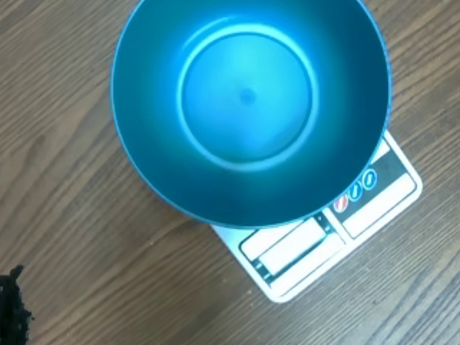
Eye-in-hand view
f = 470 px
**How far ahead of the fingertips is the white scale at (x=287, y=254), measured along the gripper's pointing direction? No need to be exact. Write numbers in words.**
twenty-one centimetres

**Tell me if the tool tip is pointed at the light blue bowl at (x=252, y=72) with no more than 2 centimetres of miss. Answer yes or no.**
no

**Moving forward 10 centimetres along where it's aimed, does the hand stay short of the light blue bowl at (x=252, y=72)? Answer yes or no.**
yes

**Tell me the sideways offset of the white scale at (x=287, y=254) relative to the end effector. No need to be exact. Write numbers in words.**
right three centimetres

